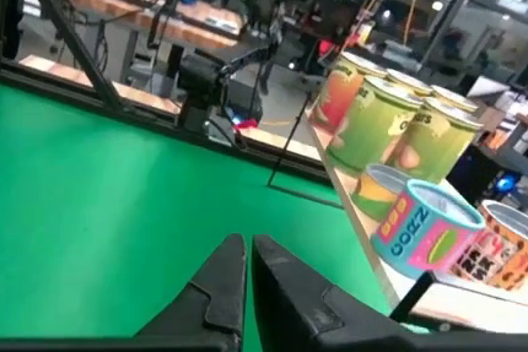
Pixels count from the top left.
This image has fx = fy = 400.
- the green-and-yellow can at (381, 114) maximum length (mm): 100
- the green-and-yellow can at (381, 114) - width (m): 0.06
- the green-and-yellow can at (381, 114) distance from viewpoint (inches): 16
